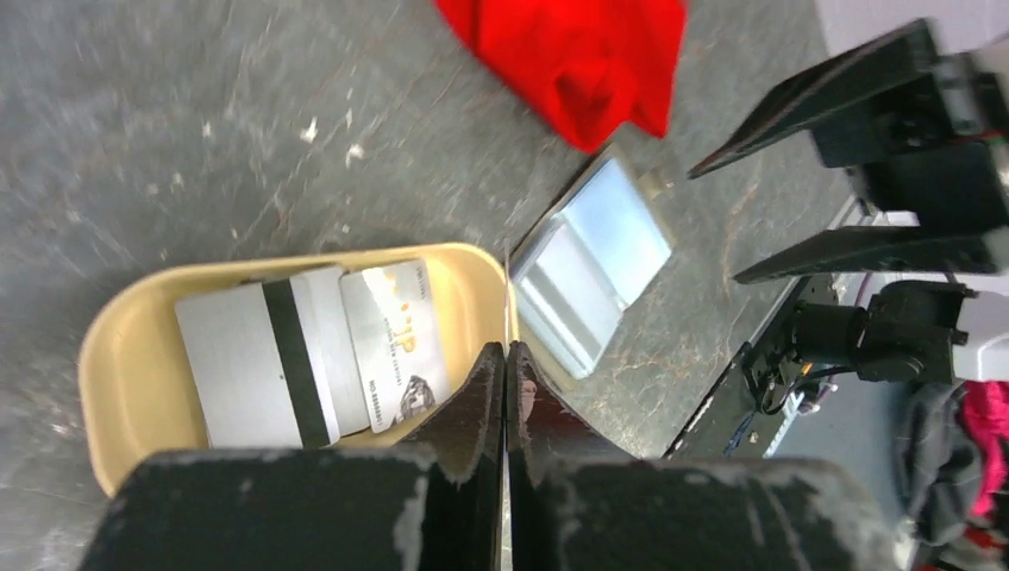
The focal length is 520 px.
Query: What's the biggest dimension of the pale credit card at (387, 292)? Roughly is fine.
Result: Roughly 84 mm.
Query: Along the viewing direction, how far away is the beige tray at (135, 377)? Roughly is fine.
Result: Roughly 216 mm.
